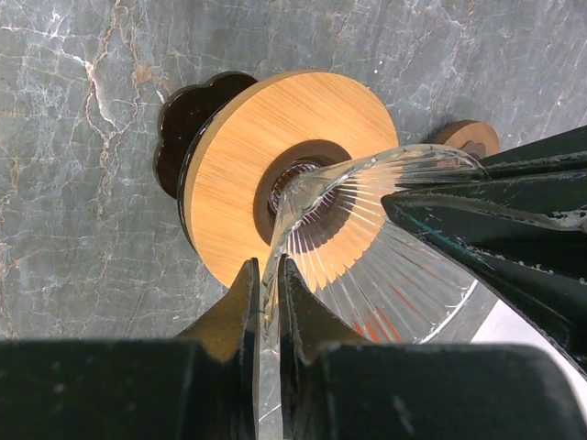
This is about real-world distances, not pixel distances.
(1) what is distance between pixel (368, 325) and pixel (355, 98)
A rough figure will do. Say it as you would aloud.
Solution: ten centimetres
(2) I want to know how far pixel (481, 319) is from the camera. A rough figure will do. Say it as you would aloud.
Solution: fifty-nine centimetres
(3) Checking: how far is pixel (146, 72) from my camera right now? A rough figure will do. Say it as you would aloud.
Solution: twenty-two centimetres
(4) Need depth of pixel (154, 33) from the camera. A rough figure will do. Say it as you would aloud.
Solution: twenty-two centimetres
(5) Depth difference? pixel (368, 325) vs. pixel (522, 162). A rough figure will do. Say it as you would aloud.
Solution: four centimetres
